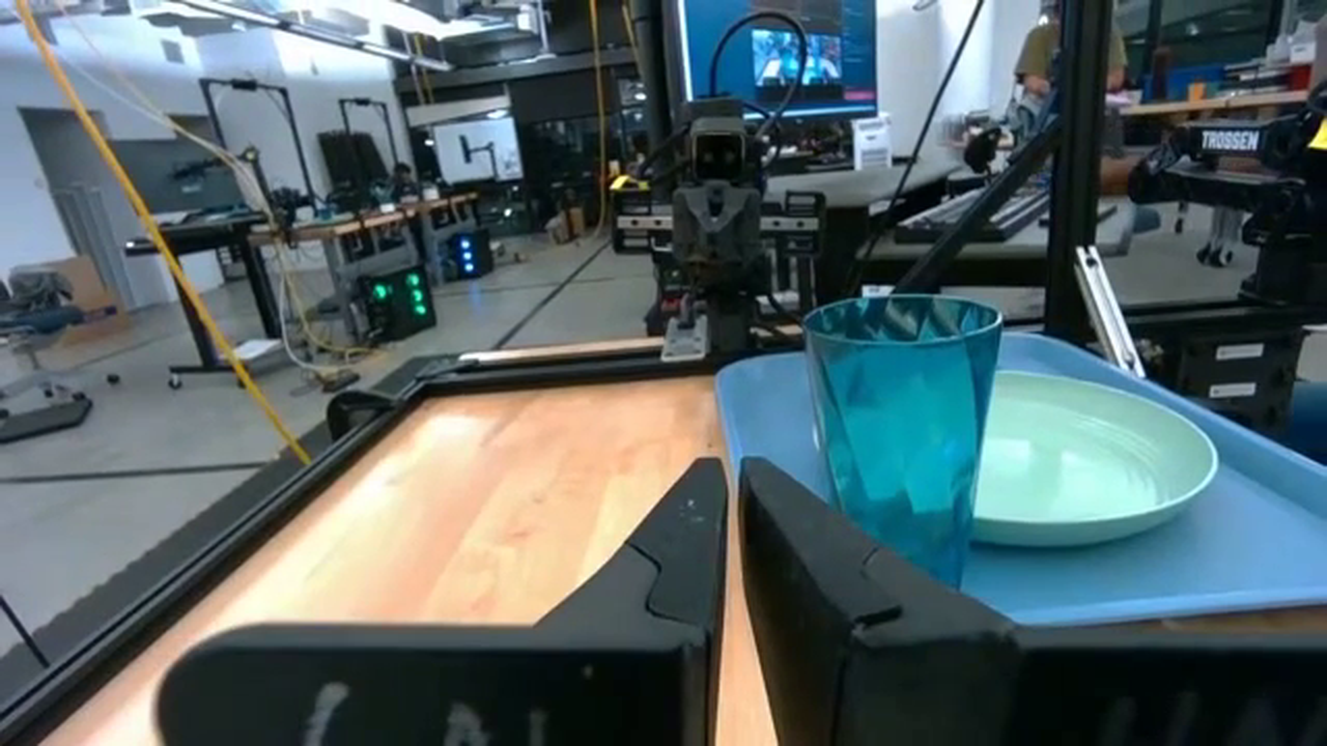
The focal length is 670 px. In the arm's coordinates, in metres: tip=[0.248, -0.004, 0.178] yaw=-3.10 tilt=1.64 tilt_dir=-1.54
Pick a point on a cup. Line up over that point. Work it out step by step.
Cup: pixel (900, 349)
Where the gripper would land: below the image
Gap right in the image ≈ 0.084 m
Gap up in the image ≈ 0.176 m
Image right, in the arm's axes = (cos(yaw), sin(yaw)) = (cos(-3.10), sin(-3.10)) = (-0.999, -0.042)
Image up, in the arm's axes = (-sin(yaw), cos(yaw)) = (0.042, -0.999)
Move = gap right × image right + gap up × image up = 0.084 × (-0.999, -0.042) + 0.176 × (0.042, -0.999) = (-0.077, -0.179) m
Target = tip + move = (0.248, -0.004) + (-0.077, -0.179) = (0.171, -0.183) m
Distance to move = √((-0.077)² + (-0.179)²) = 0.195 m
Lined up before the move (within 0.02 m)? 0.195 ≥ 0.02, so no
